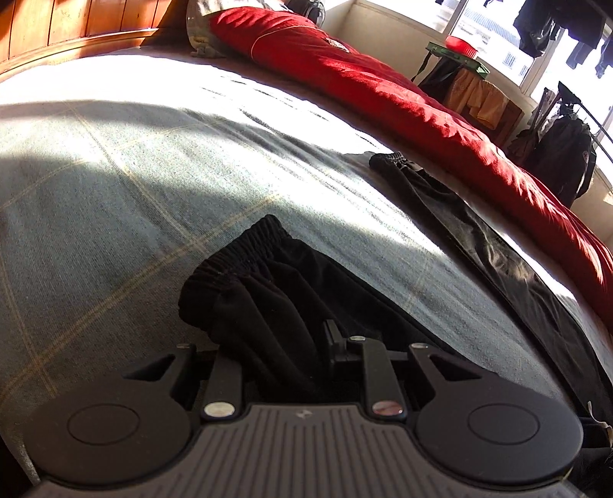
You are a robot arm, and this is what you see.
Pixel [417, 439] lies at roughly 2.0 inches from the camera.
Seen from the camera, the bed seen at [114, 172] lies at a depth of 8.6 inches.
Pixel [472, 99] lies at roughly 50.8 inches from the camera.
